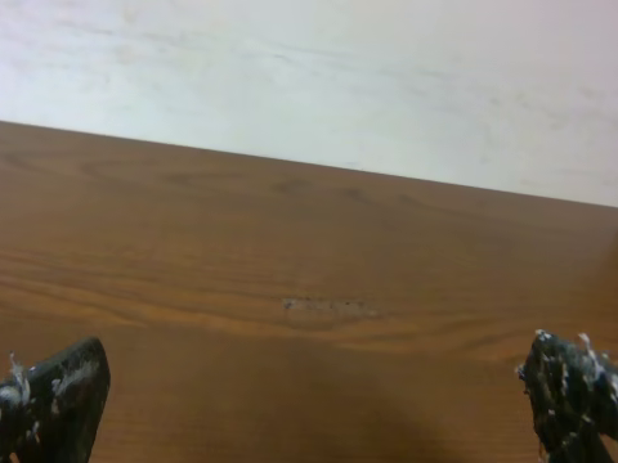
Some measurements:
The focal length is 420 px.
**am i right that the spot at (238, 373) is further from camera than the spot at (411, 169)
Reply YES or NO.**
NO

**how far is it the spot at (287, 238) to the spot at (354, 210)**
10.9 centimetres

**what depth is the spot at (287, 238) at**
43.6 centimetres

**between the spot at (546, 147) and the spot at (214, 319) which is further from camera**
the spot at (546, 147)

